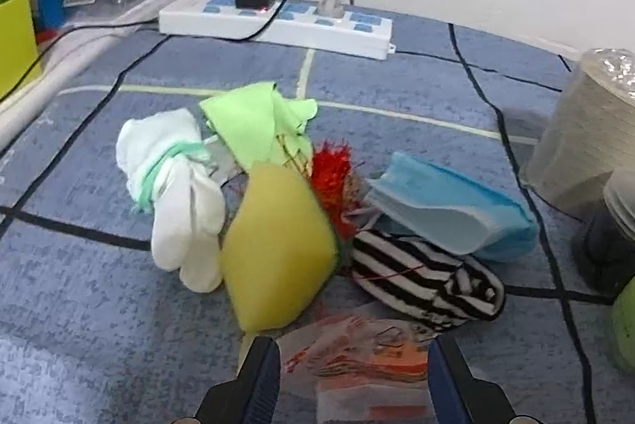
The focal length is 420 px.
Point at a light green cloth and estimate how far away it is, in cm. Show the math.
Position in the image: (248, 123)
Edges: (209, 125), (306, 131)
Span in pixels = sqrt((306 - 209)**2 + (131 - 125)**2) = 97 px
Actual span ~ 6.6 cm
Distance from the camera = focal length * actual span / span in pixels = 420 * 6.6 / 97 = 28.6 cm
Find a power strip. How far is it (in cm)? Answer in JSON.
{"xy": [276, 24], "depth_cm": 39.0}
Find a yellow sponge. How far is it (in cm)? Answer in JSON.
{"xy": [276, 246], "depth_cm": 15.5}
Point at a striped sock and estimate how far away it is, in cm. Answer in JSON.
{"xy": [429, 280], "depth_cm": 18.8}
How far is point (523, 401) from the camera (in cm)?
17.6
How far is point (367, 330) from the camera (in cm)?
16.5
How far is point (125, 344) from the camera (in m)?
0.167
